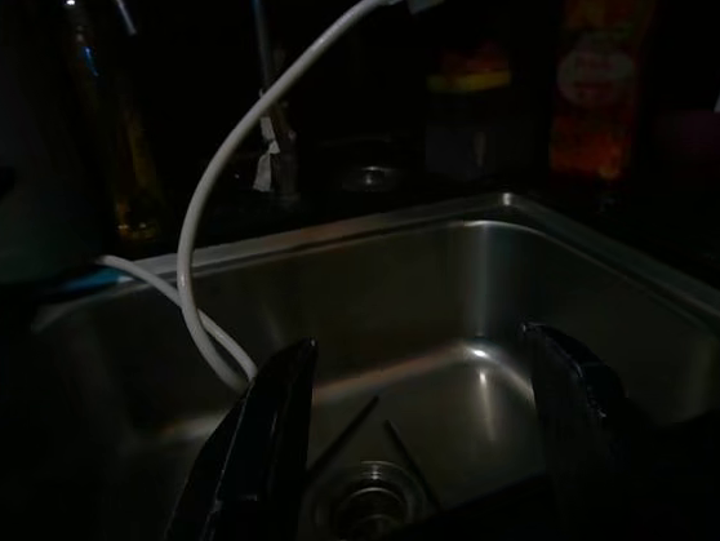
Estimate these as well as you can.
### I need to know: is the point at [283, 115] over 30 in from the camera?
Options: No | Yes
No

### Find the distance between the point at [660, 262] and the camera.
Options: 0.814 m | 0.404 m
0.404 m

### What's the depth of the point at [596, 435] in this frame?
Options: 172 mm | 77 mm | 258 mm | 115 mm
77 mm

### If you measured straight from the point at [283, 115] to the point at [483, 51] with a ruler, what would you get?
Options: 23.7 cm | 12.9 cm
23.7 cm

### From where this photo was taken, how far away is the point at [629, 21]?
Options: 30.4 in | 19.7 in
19.7 in

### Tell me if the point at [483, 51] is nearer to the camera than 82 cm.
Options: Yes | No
Yes

